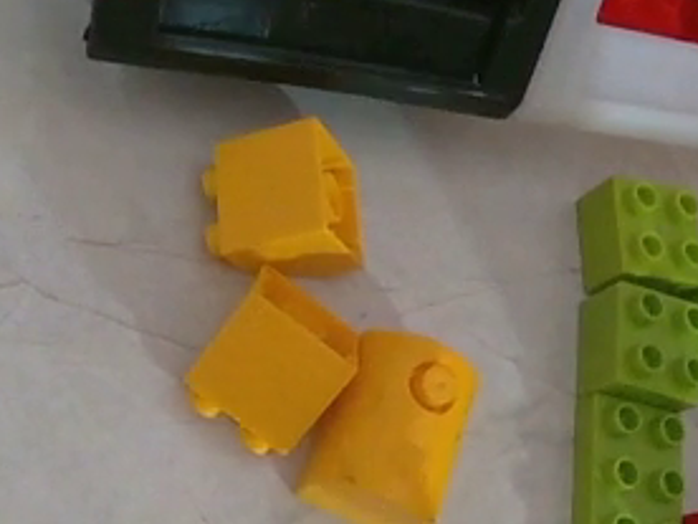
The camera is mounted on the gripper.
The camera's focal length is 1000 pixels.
How far into the scene is the spot at pixel <413, 89>, counting from the camera? (in centimetres)

27.4

Tell me the distance from the viewpoint to the spot at pixel <494, 201>. (in centimetres)

31.2

Which one is more distant from the lens: the spot at pixel <603, 262> or the spot at pixel <155, 277>?

spot at pixel <603, 262>

How far away from the viewer does the spot at pixel <426, 168> sit? (in centimetres)

30.6

What is the depth value of the spot at pixel <603, 26>? (in centimetres)

28.9

depth from camera for the spot at pixel <610, 56>
(in centimetres)

29.2

